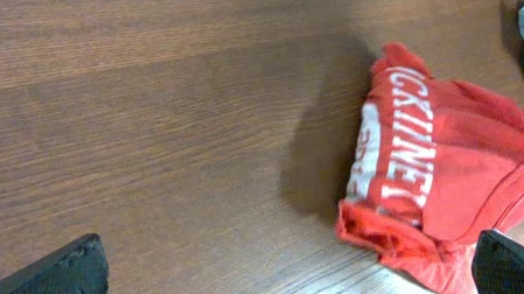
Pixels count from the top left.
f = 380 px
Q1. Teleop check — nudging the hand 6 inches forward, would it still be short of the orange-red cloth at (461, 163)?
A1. Yes.

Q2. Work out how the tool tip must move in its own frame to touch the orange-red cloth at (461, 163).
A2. The gripper should go 17.2 centimetres right, 13.7 centimetres down and 25.6 centimetres forward.

